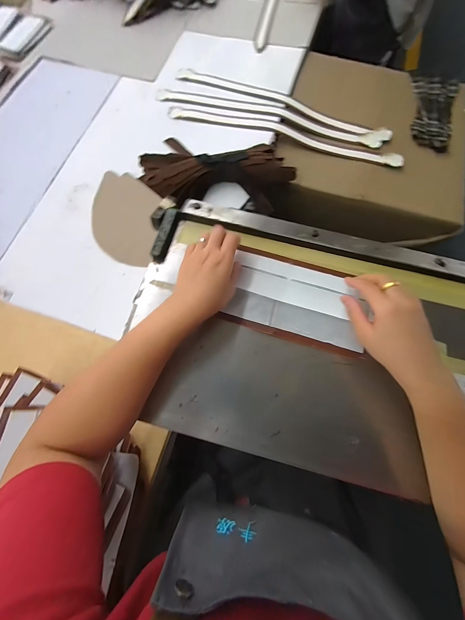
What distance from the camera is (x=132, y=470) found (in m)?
0.381

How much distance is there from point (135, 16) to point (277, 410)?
110.8cm

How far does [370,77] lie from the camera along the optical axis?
65.3 cm

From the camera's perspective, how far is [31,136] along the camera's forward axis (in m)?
0.561

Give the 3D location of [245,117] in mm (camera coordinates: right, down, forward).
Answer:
(32, -489, 608)

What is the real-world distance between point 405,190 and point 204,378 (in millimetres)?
616

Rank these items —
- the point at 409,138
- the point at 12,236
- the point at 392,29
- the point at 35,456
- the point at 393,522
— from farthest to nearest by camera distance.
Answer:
the point at 392,29
the point at 409,138
the point at 12,236
the point at 393,522
the point at 35,456

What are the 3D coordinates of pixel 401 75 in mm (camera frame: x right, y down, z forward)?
(457, -638, 661)

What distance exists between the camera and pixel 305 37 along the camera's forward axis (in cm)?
67.2

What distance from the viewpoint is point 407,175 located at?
0.586 m

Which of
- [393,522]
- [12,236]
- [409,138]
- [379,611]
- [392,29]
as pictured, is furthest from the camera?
[392,29]

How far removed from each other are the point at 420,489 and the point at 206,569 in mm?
252

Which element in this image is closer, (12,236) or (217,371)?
(217,371)

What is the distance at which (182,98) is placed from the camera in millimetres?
613

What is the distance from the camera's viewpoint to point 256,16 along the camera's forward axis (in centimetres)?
71.2

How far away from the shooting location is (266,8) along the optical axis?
708mm

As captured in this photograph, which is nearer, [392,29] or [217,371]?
[217,371]

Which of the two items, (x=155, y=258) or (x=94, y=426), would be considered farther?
(x=155, y=258)

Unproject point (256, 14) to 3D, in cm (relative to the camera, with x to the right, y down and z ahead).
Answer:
(7.0, -90.1, 71.3)

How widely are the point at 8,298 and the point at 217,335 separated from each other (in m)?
0.448

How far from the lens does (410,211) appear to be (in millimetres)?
561

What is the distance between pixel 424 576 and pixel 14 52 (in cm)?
139.1

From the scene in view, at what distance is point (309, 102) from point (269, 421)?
76.6cm
